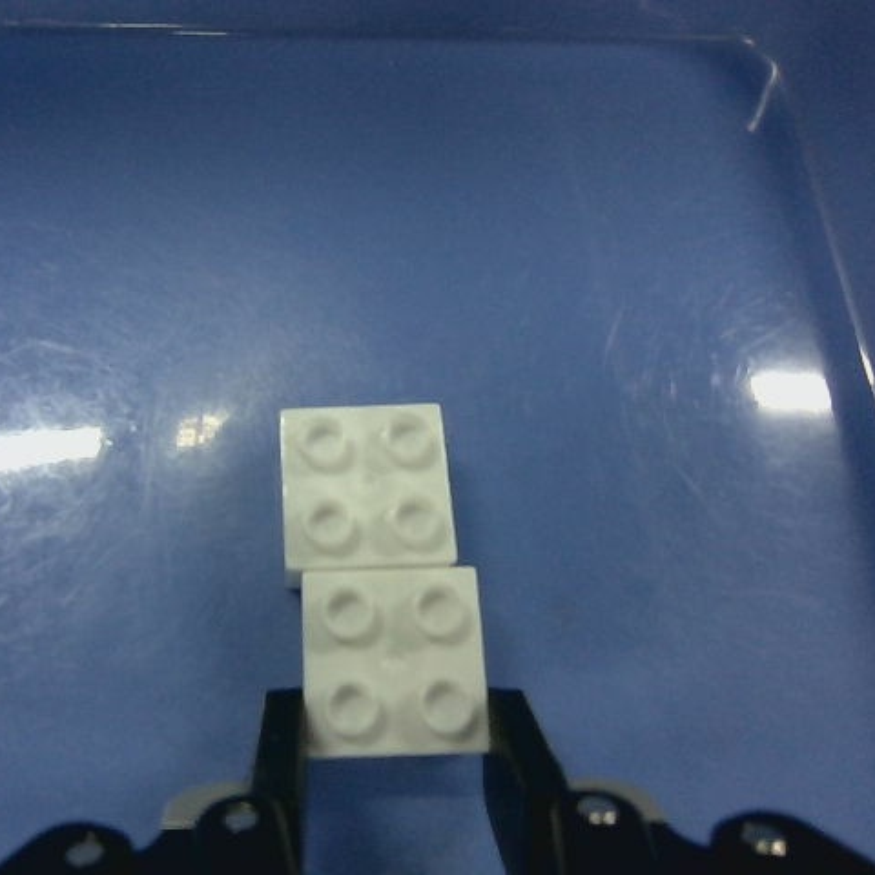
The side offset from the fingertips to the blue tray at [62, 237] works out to 7.5 centimetres left.
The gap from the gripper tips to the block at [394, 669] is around 2.2 centimetres.
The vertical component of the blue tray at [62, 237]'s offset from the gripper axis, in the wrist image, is 10.0 centimetres up.
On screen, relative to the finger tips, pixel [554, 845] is lower.
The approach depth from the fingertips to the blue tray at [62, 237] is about 5.0 centimetres.
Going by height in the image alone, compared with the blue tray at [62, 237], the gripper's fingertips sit lower.
